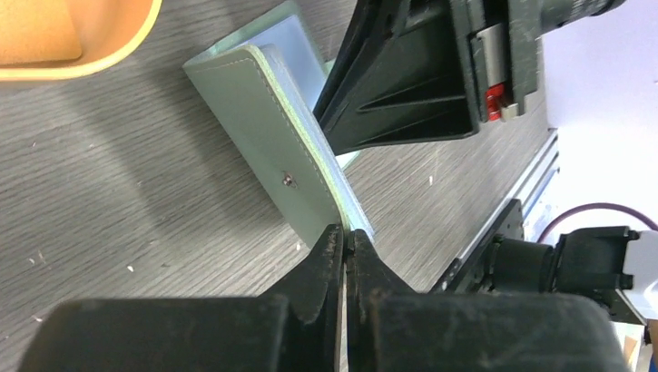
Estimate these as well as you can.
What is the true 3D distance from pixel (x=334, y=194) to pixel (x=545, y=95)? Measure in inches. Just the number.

22.1

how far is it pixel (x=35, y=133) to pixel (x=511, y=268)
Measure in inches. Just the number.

16.3

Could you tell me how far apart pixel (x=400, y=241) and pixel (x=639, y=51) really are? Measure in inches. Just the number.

18.1

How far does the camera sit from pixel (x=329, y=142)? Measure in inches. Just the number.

7.6

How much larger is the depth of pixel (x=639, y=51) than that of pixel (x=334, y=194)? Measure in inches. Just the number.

14.3

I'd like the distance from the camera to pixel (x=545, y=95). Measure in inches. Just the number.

22.5

